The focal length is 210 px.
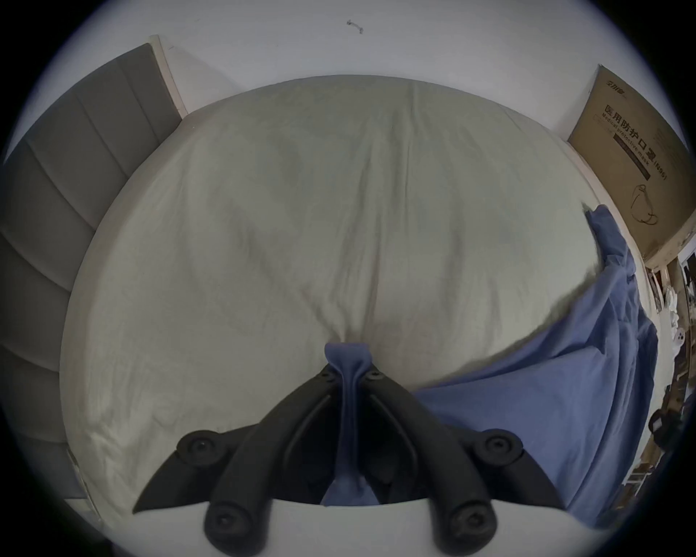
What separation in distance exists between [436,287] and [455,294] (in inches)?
0.56

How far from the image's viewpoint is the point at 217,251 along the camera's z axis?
14.3 centimetres

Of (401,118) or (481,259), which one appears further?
(401,118)

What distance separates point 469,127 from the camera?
237 millimetres

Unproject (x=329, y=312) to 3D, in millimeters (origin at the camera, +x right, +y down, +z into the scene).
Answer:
(-11, 20, 123)

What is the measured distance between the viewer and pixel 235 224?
15.4cm

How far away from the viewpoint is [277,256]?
140 mm

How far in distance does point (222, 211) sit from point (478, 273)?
0.727 ft

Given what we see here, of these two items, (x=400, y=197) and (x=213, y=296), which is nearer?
(x=213, y=296)

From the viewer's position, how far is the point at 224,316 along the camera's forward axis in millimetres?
122

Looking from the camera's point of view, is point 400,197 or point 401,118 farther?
point 401,118

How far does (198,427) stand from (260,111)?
1.474 feet

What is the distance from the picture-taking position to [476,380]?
109 millimetres

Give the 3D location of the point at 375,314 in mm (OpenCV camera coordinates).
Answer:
(16, 21, 122)

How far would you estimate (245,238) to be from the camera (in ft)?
0.48

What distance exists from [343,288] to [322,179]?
106 mm

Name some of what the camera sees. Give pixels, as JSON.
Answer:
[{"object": "blue shirt", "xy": [546, 395]}, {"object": "grey padded headboard", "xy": [76, 170]}]

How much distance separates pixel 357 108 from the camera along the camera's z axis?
9.78 inches
